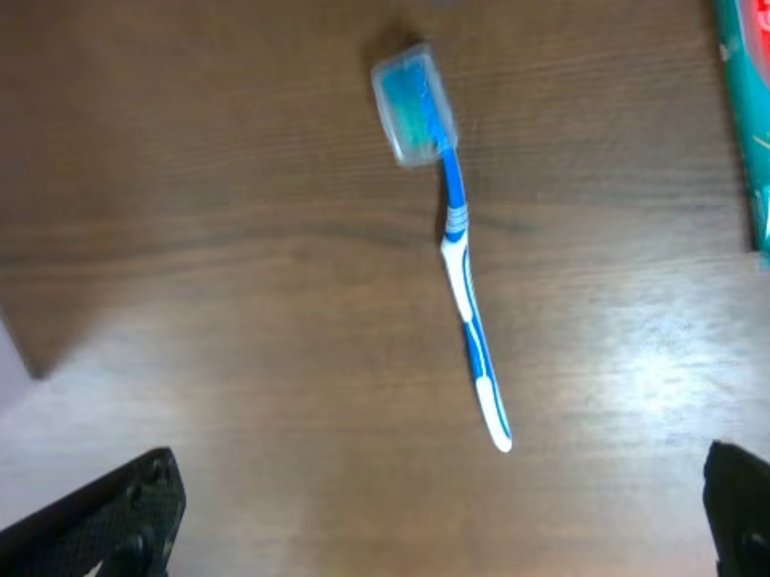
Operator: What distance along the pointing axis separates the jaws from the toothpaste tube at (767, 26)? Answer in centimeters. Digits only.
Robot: 11.1
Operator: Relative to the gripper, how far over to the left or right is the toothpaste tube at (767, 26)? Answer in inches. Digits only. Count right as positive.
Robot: +4.2
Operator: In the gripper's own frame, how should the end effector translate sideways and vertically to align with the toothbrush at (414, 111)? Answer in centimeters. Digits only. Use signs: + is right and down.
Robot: (-0.6, -5.1)
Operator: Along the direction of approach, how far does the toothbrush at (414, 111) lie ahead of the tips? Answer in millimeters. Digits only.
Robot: 125
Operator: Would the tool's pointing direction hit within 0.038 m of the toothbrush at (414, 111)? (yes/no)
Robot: no
